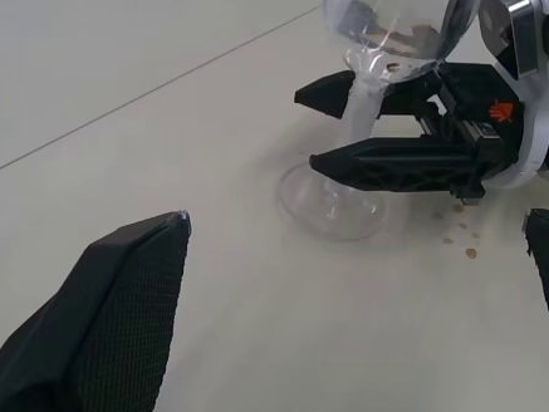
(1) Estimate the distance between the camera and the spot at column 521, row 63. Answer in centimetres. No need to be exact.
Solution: 21 centimetres.
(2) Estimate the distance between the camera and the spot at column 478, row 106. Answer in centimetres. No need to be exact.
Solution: 23 centimetres.
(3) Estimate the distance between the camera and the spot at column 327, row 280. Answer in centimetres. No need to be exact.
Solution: 25 centimetres.
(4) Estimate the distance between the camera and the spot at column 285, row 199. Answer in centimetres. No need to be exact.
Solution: 29 centimetres.
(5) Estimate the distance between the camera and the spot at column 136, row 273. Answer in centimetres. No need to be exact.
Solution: 8 centimetres.
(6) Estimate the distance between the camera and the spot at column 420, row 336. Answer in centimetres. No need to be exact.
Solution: 23 centimetres.
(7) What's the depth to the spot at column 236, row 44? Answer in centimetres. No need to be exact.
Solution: 42 centimetres.
